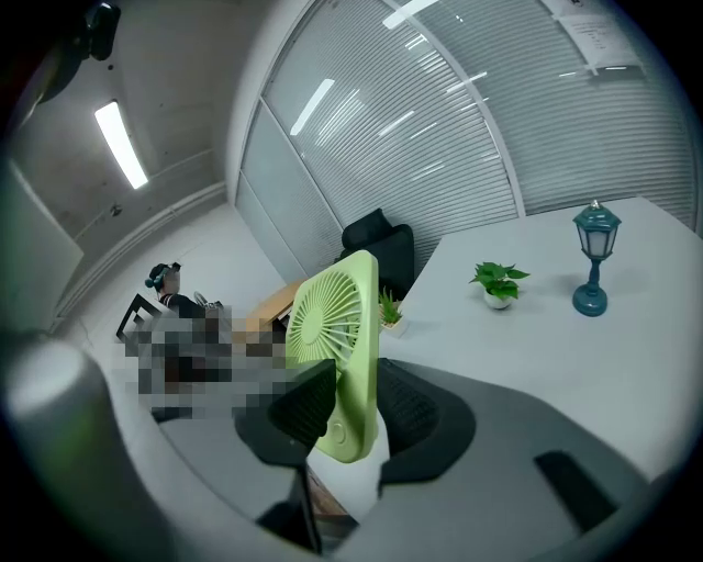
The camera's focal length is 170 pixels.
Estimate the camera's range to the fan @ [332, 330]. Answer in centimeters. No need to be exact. 13
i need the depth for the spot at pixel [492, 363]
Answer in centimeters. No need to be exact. 21
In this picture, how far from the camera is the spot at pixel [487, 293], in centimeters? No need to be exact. 29
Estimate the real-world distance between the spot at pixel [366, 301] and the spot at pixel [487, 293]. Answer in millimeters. 321
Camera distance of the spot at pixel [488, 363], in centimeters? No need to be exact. 22
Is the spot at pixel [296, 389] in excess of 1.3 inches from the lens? yes
